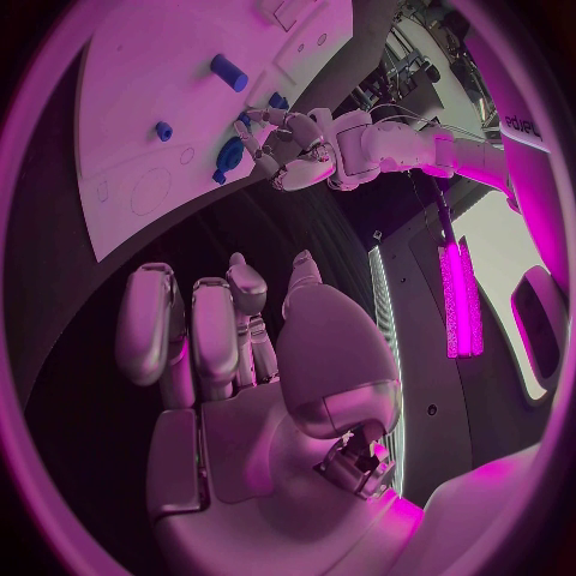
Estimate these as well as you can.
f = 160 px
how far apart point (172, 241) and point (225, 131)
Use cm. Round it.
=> 21 centimetres
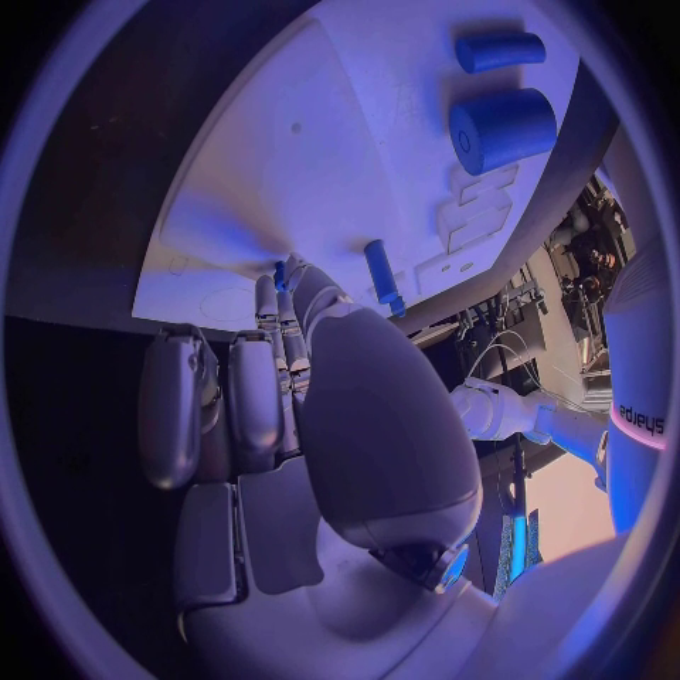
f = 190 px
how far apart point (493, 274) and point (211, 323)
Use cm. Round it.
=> 56 centimetres
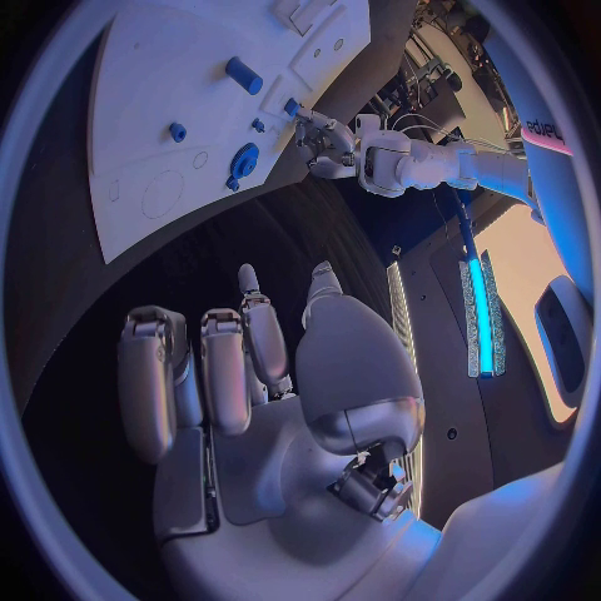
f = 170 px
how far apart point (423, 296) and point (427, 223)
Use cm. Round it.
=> 129 centimetres
